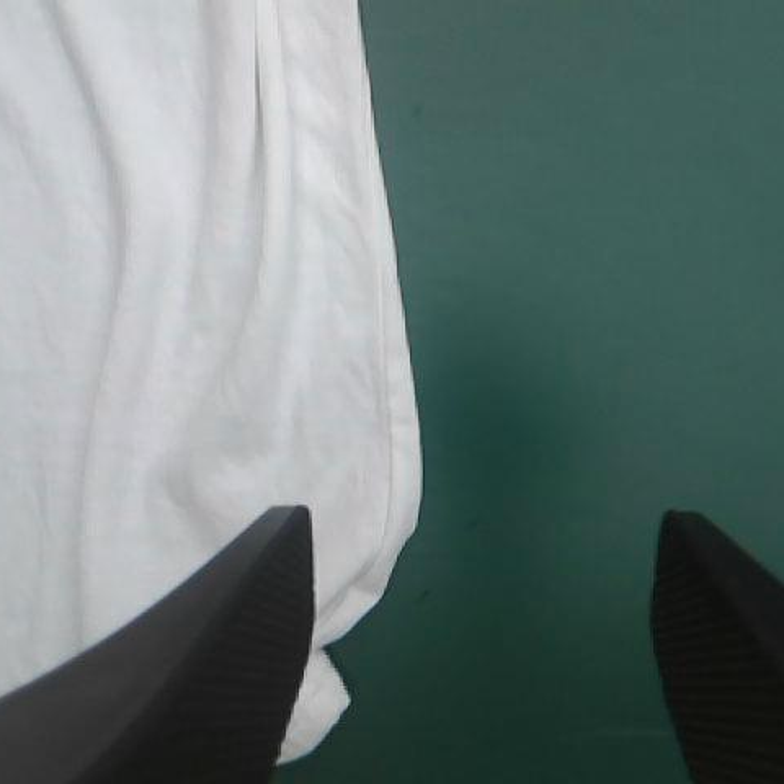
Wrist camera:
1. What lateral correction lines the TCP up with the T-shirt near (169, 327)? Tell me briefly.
It comes to 107 millimetres left.
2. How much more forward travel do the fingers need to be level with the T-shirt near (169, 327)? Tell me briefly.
160 millimetres.
